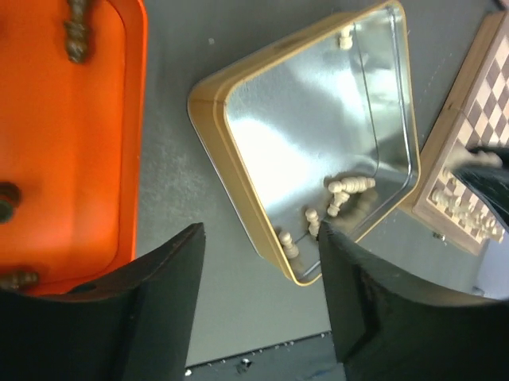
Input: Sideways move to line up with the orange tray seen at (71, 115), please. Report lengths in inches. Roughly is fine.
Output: left by 5in
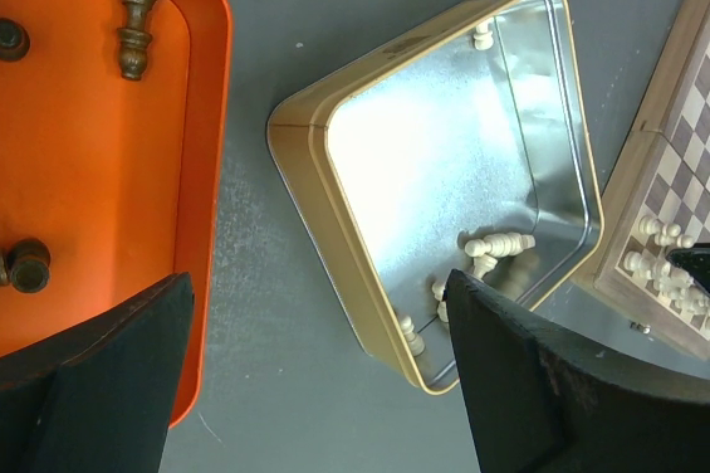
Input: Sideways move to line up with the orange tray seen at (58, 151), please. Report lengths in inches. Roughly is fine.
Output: left by 4in
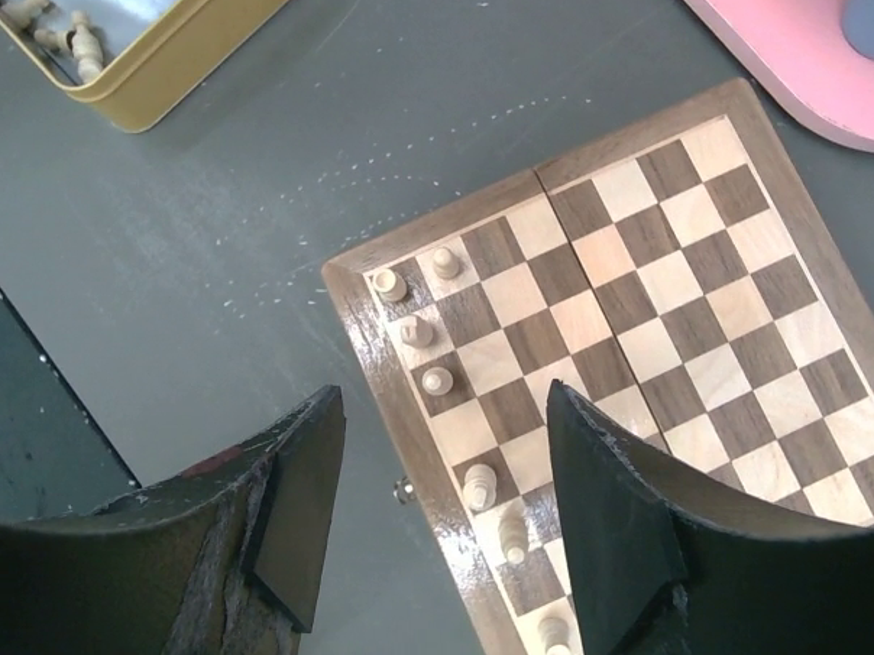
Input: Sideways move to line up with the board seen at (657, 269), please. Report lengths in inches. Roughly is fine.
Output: right by 5in
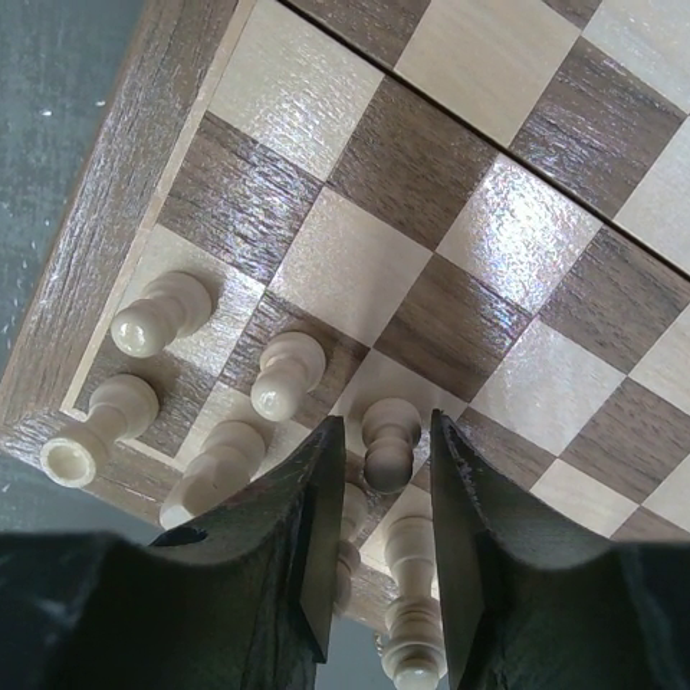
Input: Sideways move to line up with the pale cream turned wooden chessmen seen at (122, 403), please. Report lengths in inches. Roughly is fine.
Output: left by 3in
